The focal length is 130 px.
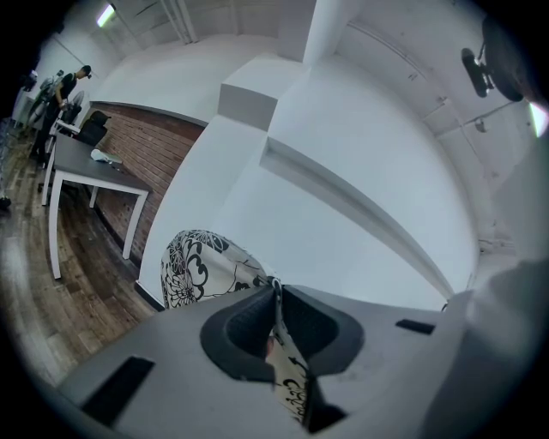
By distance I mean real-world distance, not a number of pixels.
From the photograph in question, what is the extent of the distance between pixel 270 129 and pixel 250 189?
42.2 centimetres

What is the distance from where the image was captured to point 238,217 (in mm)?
876

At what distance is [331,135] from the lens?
2.487 ft

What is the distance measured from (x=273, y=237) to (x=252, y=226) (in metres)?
0.159

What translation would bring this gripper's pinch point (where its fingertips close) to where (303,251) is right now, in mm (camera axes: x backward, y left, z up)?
(-791, -185, -175)

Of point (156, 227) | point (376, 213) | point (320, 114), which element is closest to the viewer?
point (156, 227)

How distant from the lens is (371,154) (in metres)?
0.775

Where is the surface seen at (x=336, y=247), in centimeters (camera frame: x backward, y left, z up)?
(-91.7, -45.7, -20.9)

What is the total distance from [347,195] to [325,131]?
0.501 meters

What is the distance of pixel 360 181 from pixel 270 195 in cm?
63.0

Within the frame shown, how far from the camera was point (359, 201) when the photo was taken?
90.4 cm

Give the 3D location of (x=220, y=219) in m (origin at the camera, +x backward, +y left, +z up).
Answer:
(-0.749, 0.342, 0.000)

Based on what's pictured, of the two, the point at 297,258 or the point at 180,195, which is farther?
the point at 297,258

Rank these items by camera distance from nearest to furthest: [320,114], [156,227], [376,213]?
[156,227], [320,114], [376,213]

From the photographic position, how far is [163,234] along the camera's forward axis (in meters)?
0.674

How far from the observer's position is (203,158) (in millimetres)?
693

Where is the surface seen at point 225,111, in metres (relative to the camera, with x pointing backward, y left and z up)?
(-0.678, 0.340, 0.727)

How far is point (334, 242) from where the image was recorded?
3.006 feet

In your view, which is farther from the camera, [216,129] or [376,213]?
[376,213]

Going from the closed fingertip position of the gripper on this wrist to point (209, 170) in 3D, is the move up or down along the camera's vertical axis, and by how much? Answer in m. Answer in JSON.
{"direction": "up", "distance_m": 0.350}

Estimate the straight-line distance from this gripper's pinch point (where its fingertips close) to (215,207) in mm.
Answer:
691

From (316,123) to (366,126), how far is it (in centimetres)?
45.8

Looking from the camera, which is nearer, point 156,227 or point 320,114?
point 156,227

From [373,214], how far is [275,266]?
2.955ft

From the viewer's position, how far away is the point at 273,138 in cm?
74.1

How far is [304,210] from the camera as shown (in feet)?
2.970

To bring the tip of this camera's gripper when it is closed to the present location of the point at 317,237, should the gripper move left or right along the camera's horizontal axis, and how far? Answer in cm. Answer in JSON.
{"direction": "right", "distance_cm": 29.3}
